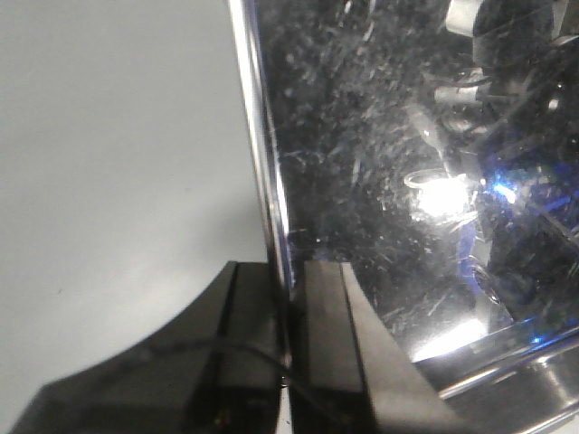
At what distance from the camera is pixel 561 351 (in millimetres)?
174

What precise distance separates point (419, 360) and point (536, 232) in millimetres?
66

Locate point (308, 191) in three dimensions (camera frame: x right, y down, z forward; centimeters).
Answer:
(0.9, -0.2, 14.0)

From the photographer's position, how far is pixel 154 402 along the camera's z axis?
0.060m

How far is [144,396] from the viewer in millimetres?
61

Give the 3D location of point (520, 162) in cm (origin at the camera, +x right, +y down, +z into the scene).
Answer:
(8.7, -1.3, 16.2)

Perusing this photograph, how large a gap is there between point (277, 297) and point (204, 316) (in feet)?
0.069

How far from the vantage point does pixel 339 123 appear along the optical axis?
0.461ft

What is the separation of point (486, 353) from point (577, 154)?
85mm

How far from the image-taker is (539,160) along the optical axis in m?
0.165

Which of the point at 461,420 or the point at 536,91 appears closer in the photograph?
the point at 461,420

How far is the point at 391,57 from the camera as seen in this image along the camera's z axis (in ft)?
0.463

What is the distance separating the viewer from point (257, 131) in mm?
125

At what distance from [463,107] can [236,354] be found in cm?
11.7

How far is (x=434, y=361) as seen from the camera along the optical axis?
0.168 meters

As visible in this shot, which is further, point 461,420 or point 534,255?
point 534,255

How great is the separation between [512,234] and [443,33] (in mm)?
78

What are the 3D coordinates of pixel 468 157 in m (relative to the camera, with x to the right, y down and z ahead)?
(0.066, -0.014, 0.156)

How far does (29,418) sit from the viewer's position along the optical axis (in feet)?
0.185

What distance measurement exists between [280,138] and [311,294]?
51 millimetres

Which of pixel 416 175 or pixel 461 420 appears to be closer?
pixel 461 420
